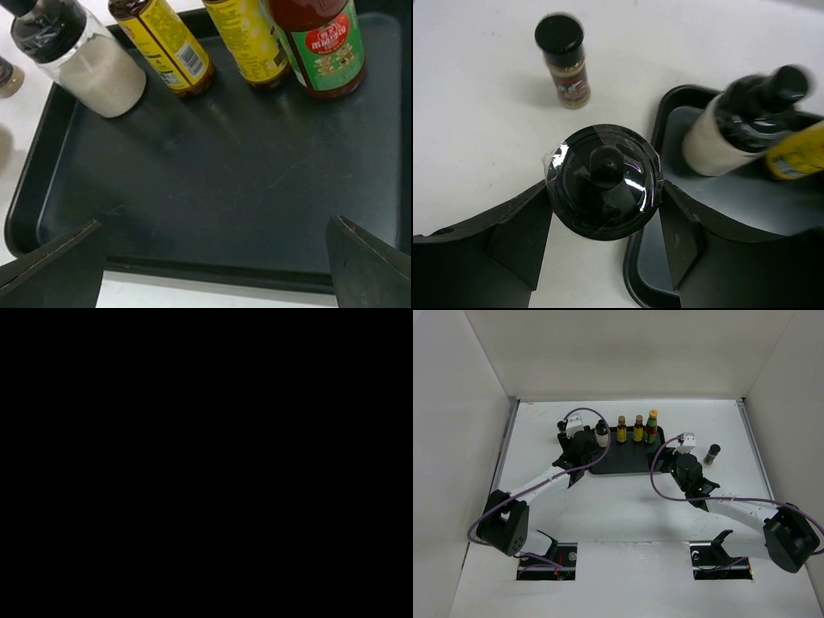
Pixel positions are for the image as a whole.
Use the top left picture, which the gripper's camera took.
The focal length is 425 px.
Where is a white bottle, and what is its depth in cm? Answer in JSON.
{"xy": [94, 73], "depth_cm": 35.3}
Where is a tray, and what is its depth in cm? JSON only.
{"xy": [239, 181], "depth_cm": 32.6}
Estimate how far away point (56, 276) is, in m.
0.107
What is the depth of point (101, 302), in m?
0.332
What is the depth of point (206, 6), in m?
0.277
